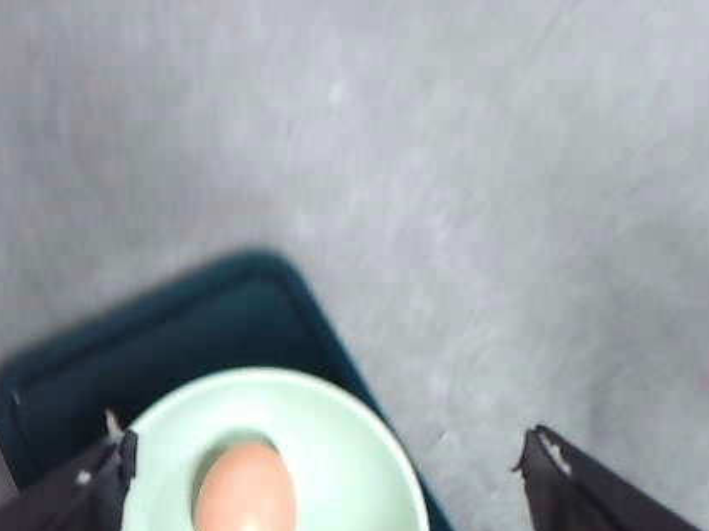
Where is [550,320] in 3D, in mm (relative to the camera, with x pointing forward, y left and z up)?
(438, -111, -31)

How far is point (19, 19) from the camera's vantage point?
17.61 inches

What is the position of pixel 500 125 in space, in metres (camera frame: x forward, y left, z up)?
(0.484, -0.091, 0.088)

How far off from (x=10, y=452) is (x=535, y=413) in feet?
0.86

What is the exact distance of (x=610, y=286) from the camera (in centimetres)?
45.5

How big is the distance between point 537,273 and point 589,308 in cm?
3.6

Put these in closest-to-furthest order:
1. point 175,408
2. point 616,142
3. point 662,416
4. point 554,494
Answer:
point 554,494, point 175,408, point 662,416, point 616,142

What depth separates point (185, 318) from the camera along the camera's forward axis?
1.286 ft

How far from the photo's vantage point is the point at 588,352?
1.427 ft

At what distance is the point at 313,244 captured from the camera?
1.400 ft

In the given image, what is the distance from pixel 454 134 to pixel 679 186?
148 millimetres

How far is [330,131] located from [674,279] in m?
0.22

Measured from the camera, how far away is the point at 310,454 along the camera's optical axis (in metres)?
0.36

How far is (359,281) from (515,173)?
12.6cm

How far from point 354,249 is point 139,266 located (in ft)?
0.38

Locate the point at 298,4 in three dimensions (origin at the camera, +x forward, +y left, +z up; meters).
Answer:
(0.492, 0.036, 0.167)

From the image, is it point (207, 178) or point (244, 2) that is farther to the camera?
point (244, 2)

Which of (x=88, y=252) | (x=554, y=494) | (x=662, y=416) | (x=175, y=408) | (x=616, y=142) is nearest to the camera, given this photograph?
(x=554, y=494)

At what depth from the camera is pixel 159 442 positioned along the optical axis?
33.0 centimetres

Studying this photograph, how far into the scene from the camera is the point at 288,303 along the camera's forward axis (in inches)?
15.99

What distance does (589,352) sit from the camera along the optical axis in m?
0.43

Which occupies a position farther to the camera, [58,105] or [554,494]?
[58,105]

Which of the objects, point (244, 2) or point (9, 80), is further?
point (244, 2)
